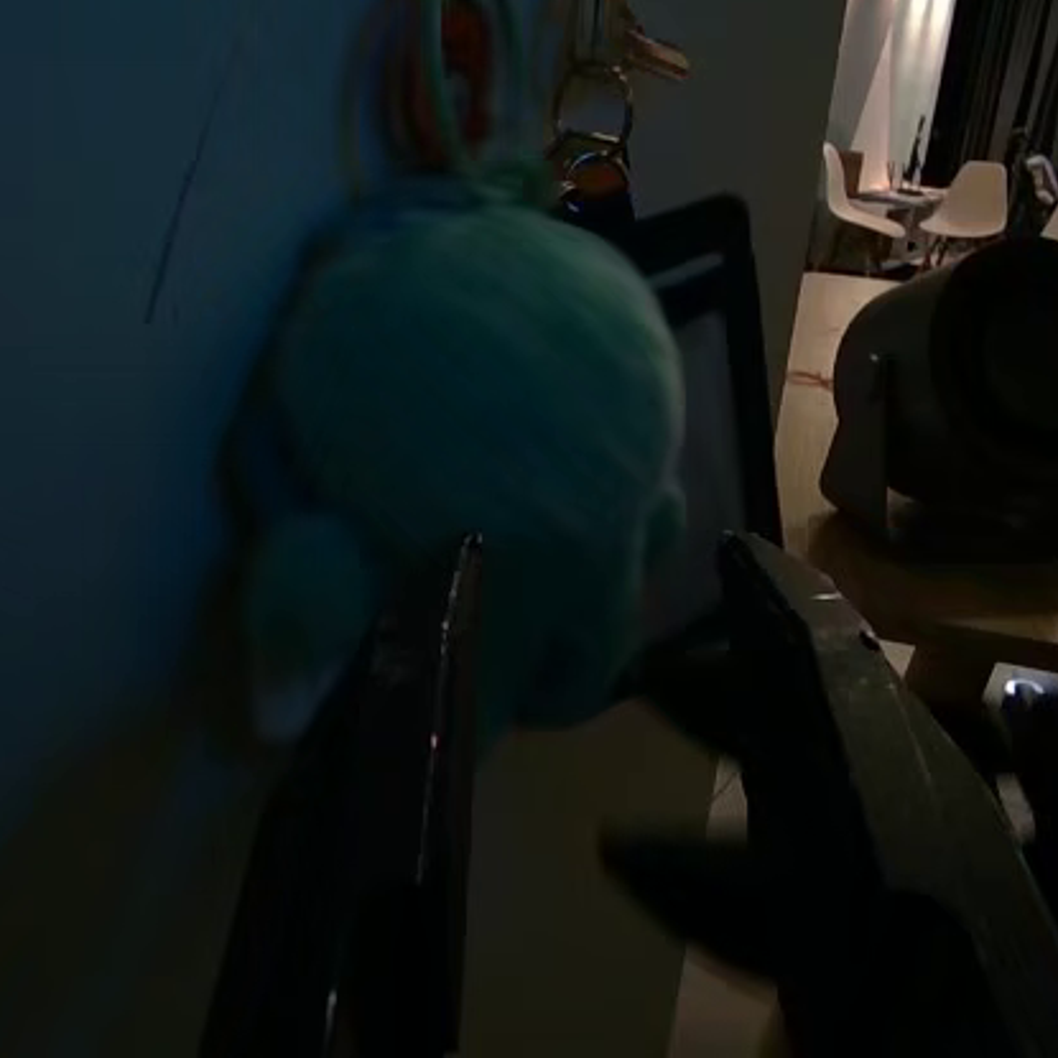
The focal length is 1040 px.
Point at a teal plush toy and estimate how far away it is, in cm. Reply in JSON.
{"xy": [467, 370], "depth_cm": 15.0}
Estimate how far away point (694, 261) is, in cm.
22.9
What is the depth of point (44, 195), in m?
0.123
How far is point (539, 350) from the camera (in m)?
0.151
